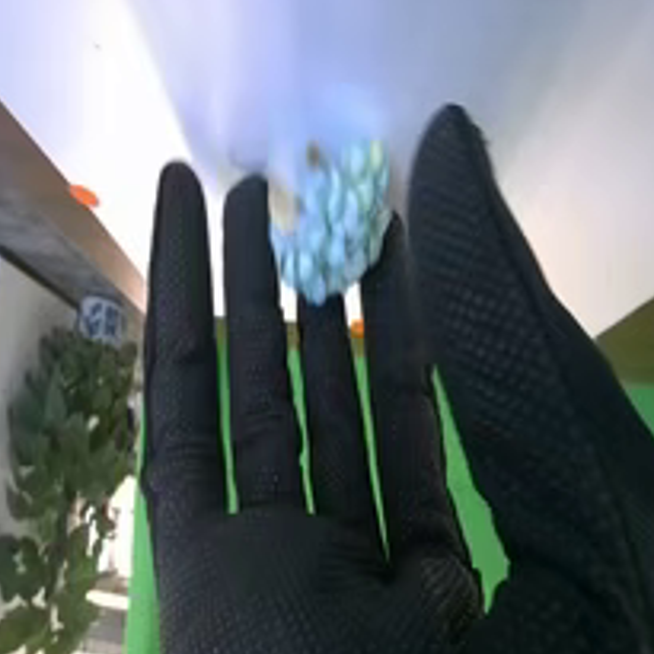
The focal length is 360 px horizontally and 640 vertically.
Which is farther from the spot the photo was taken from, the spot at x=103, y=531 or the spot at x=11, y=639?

The spot at x=103, y=531 is further away.

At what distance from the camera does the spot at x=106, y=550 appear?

252 cm or so.

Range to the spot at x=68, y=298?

About 247 cm from the camera.

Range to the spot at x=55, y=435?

Around 231 cm.

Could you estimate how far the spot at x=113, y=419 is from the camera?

The depth is 251 cm.

